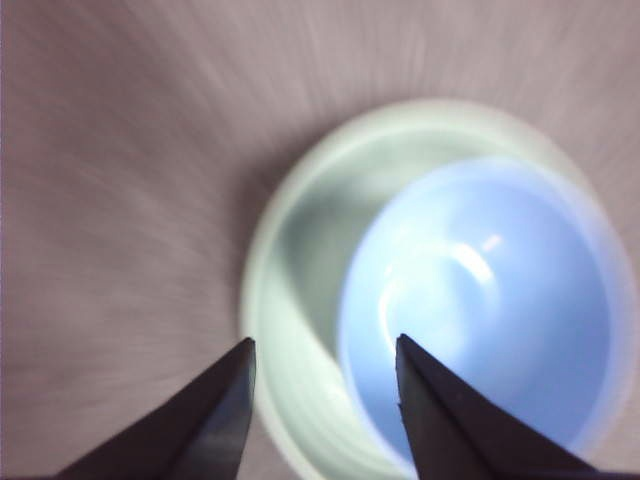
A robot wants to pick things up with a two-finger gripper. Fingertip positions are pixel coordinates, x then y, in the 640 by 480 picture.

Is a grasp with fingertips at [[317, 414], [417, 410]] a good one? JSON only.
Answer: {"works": true}

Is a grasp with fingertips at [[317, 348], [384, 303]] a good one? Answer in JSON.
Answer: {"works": false, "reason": "slips"}

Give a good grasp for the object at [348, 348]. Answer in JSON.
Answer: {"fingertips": [[313, 362], [422, 435]]}

